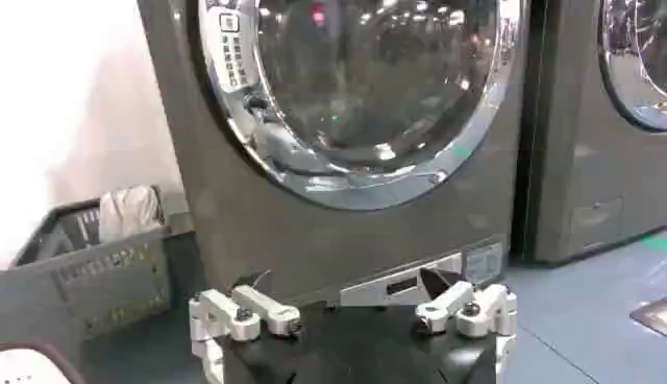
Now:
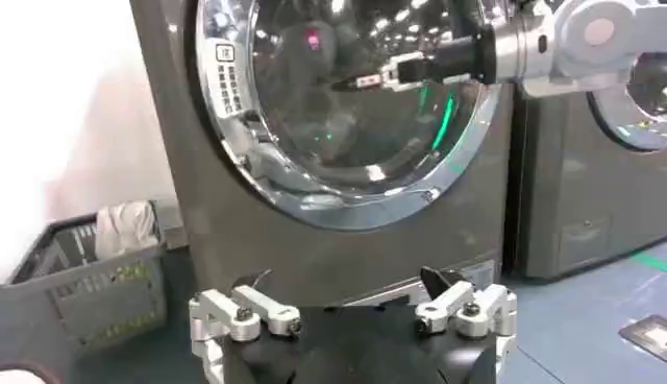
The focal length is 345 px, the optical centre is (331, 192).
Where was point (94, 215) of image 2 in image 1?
[97, 200]
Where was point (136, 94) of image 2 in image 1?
[136, 77]
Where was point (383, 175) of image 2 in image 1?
[392, 154]
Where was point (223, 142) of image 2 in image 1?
[229, 120]
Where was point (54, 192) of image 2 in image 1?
[57, 178]
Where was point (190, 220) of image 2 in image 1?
[195, 205]
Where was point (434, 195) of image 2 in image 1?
[440, 178]
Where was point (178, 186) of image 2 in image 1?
[183, 169]
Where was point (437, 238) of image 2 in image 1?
[445, 220]
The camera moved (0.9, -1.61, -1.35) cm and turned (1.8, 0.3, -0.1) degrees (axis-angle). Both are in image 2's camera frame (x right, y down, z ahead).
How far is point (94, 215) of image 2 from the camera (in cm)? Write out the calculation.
In image 1: (97, 200)
Lens distortion: small
Without the rotation = (97, 200) rotated by (-1.8, -0.3, 0.1) degrees = (94, 210)
Disparity in y = 210 - 215 = -5 px, too small to triangulate
Depth ≈ 112.7 cm
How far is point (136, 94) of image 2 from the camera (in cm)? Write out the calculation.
In image 1: (136, 77)
Lens distortion: small
Without the rotation = (136, 77) rotated by (-1.8, -0.3, 0.1) degrees = (136, 88)
Disparity in y = 88 - 94 = -6 px, too small to triangulate
Depth ≈ 123.6 cm
